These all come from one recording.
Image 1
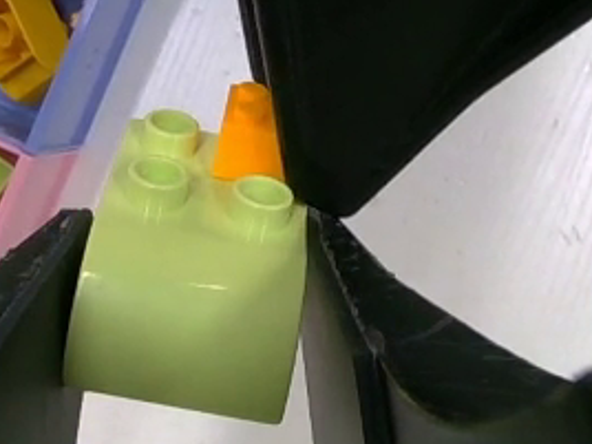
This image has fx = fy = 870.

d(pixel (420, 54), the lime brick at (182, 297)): 4.6 centimetres.
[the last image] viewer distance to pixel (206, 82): 35.9 centimetres.
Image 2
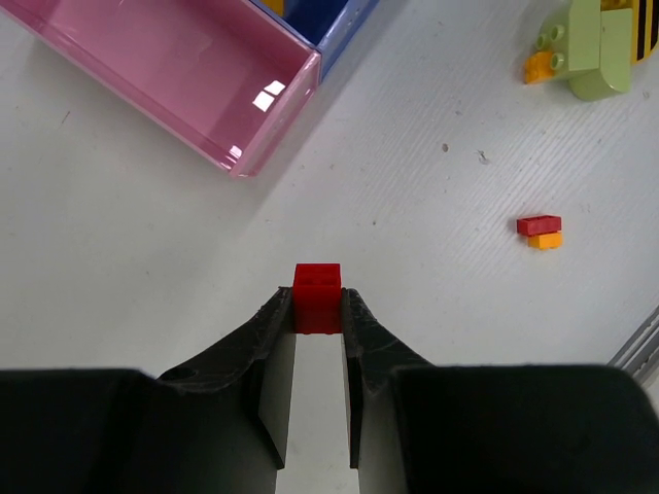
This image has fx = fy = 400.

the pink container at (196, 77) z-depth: 25.9 centimetres.
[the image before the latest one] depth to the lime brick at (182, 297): 11.8 centimetres.
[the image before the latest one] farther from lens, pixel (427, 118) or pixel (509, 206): Pixel (509, 206).
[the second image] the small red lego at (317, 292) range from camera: 13.3 centimetres.
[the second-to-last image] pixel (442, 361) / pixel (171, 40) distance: 29.5 centimetres.
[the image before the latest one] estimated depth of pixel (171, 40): 35.7 centimetres.
